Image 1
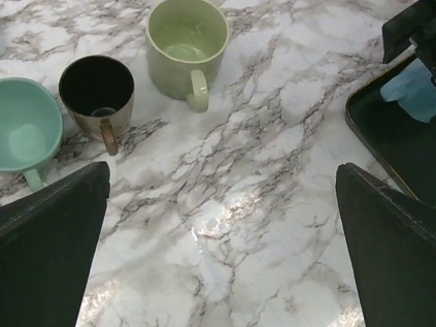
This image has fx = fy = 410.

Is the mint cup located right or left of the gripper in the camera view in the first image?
left

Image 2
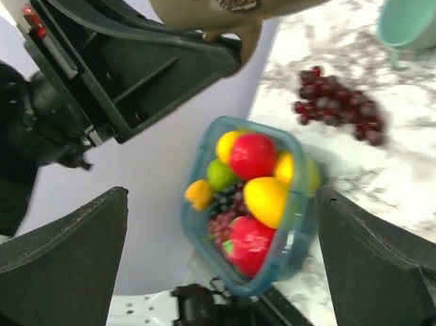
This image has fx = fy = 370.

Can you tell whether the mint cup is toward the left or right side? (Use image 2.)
right

